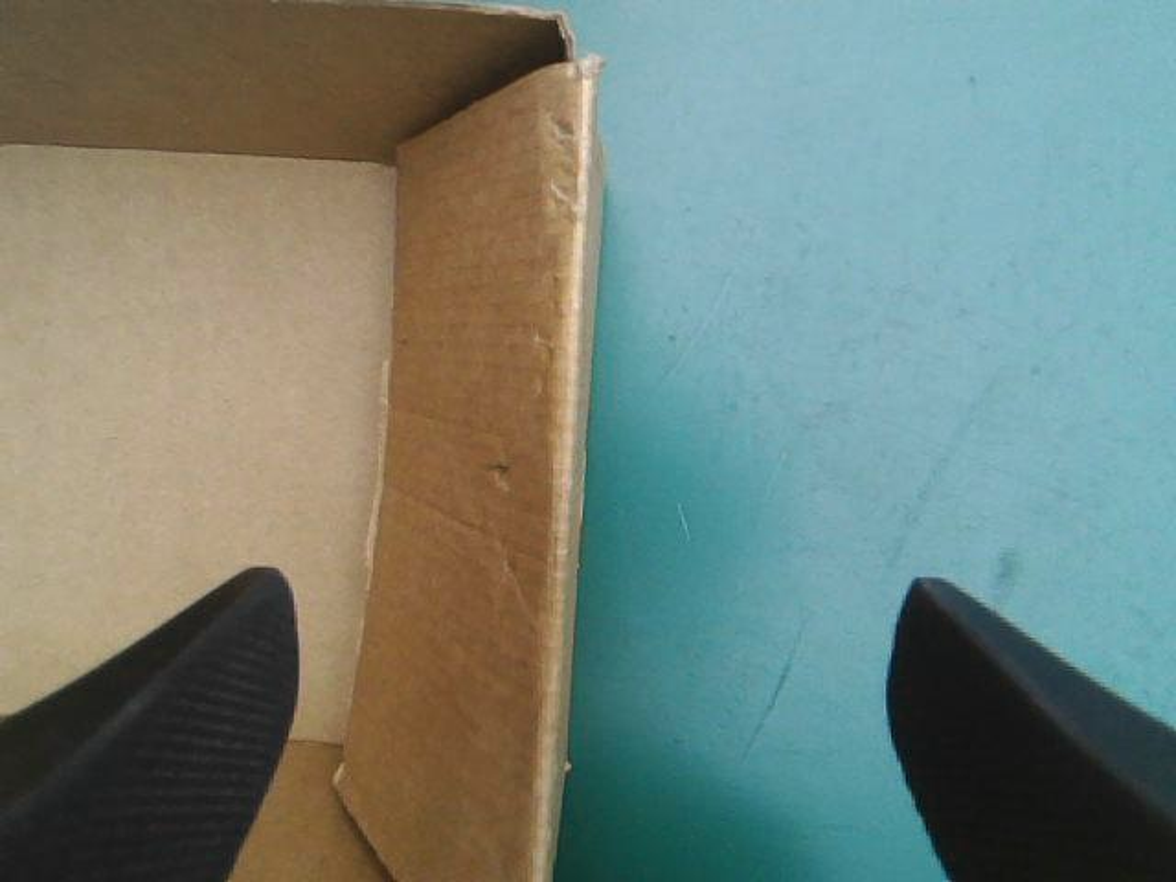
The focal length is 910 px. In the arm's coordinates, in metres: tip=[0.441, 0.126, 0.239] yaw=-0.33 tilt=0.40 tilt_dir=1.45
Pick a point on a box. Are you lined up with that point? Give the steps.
Box: at (300, 225)
Where the gripper would land: (631, 522)
Error right in the image ≈ -0.104 m
Error up in the image ≈ 0.089 m
Image right, in the arm's axes = (cos(yaw), sin(yaw)) = (cos(-0.33), sin(-0.33)) = (0.946, -0.324)
Image up, in the arm's axes = (-sin(yaw), cos(yaw)) = (0.324, 0.946)
Move = error right × image right + error up × image up = -0.104 × (0.946, -0.324) + 0.089 × (0.324, 0.946) = (-0.070, 0.118) m
Goal = tip + move = (0.441, 0.126) + (-0.070, 0.118) = (0.371, 0.244) m
Length of the move = √((-0.070)² + 0.118²) = 0.137 m
Lined up (within 0.02 m)? 0.137 ≥ 0.02, so no
